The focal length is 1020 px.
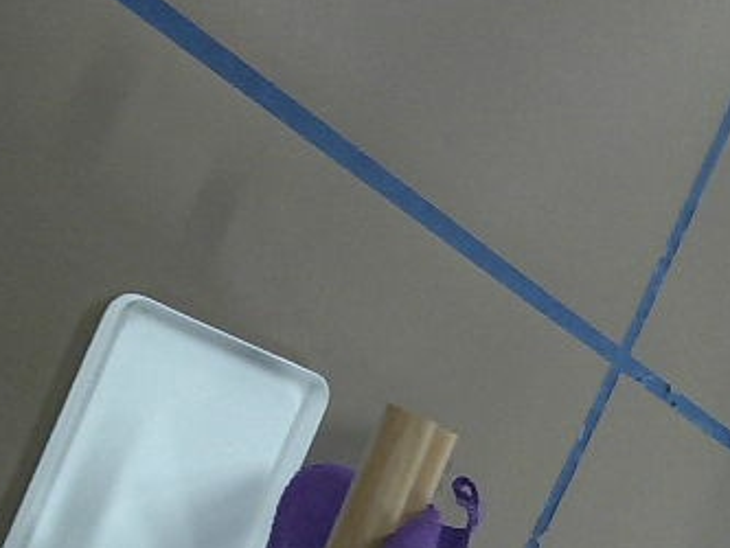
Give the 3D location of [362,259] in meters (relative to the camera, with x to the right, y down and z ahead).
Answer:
(-0.001, -0.006, 0.436)

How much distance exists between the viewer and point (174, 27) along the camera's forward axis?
0.364 metres

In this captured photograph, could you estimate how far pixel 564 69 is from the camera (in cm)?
49.1

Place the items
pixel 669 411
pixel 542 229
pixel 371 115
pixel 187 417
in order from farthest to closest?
pixel 669 411 > pixel 542 229 > pixel 371 115 > pixel 187 417

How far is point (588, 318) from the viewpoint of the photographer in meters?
0.532

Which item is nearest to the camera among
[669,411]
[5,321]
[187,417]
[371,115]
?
[5,321]

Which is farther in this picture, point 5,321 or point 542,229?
point 542,229

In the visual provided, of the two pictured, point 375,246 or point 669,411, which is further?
point 669,411

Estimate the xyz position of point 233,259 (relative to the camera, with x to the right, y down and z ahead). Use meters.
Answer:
(-0.051, -0.006, 0.395)

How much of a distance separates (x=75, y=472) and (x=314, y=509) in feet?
0.362

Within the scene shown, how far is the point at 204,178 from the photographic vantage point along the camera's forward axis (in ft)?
1.252

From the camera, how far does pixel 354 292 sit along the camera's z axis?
43.5 centimetres

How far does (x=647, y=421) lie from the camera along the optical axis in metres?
0.579

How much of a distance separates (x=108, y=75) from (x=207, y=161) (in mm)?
50

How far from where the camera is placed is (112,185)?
0.358m

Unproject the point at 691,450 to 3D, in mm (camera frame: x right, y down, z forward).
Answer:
(187, 102, 609)

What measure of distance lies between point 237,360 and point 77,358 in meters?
0.068

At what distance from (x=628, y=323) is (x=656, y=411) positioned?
6.2cm

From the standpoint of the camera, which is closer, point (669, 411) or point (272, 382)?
point (272, 382)

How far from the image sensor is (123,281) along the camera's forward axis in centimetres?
36.7

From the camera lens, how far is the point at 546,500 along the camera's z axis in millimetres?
538

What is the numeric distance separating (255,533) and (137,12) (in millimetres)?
214

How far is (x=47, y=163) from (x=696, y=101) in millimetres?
354
